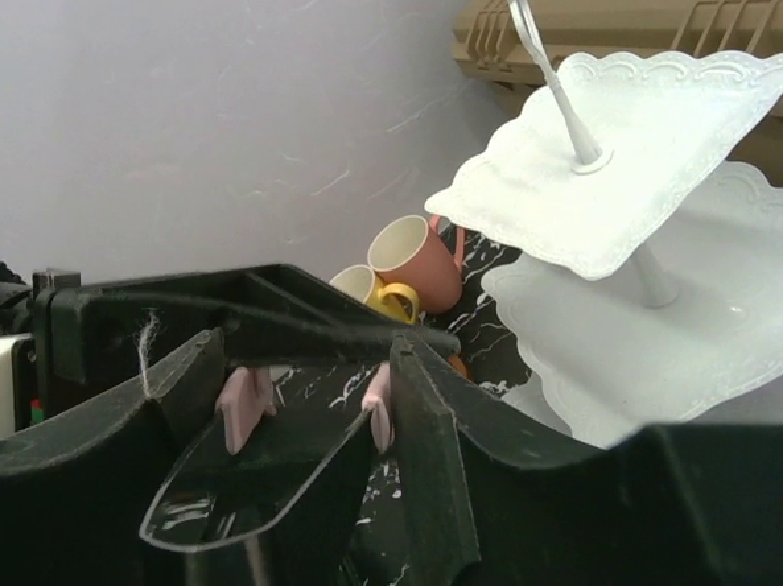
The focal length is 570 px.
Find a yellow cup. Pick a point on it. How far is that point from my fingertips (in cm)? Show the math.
Where the fingertips would meet: pixel (302, 343), depth ≈ 14.9 cm
Yellow cup: pixel (379, 292), depth ≈ 62.8 cm
Ahead = object depth − fingertip depth = 62.8 − 14.9 = 47.9 cm
Right of the fingertips ≈ 6.0 cm
Down from the fingertips ≈ 0.1 cm
Straight-line distance = √(ahead² + right² + down²) = √(47.9² + 6.0² + 0.1²) = 48.3 cm
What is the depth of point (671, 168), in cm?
27.2
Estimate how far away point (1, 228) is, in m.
0.657
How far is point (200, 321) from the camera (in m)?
0.168
